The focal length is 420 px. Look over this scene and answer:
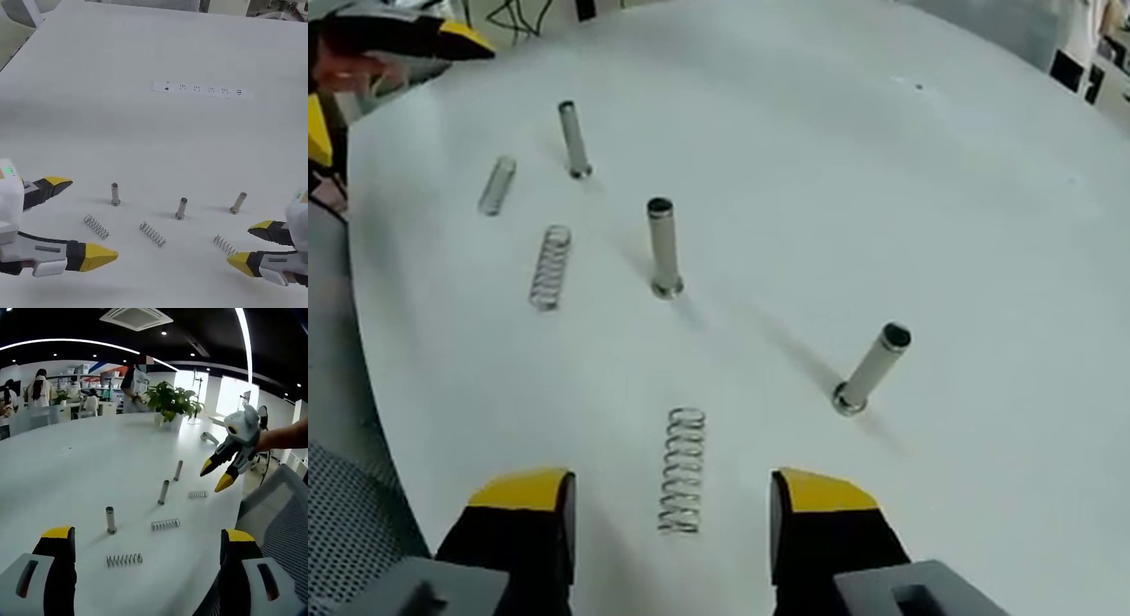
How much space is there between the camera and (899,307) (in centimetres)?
21.9

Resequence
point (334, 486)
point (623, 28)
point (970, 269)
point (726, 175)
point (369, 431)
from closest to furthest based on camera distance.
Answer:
point (334, 486), point (369, 431), point (970, 269), point (726, 175), point (623, 28)

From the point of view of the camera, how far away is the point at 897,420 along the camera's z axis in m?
0.180

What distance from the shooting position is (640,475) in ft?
0.526

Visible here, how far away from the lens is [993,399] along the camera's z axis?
0.186 meters

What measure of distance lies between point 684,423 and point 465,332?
0.127 meters

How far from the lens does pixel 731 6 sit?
594 mm

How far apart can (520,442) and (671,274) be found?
0.359ft

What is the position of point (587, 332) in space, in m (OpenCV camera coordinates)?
(-0.065, 0.012, 0.200)

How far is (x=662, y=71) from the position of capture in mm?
395

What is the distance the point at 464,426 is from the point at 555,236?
0.126 m

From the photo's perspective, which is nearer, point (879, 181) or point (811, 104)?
point (879, 181)

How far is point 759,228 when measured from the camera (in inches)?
9.81

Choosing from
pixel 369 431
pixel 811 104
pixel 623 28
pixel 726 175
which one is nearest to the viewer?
pixel 369 431

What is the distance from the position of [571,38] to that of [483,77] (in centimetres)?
15.5

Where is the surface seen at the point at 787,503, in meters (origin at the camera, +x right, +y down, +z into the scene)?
(0.017, 0.046, 0.090)

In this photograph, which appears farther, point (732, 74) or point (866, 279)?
point (732, 74)

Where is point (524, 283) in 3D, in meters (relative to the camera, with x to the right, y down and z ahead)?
(-0.109, -0.014, 0.217)

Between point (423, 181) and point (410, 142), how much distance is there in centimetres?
10.4

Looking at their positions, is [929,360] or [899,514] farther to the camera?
[929,360]

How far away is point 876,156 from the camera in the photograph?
0.309 m

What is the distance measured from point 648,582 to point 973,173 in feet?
1.262

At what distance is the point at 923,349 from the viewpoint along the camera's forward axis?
20.3 centimetres
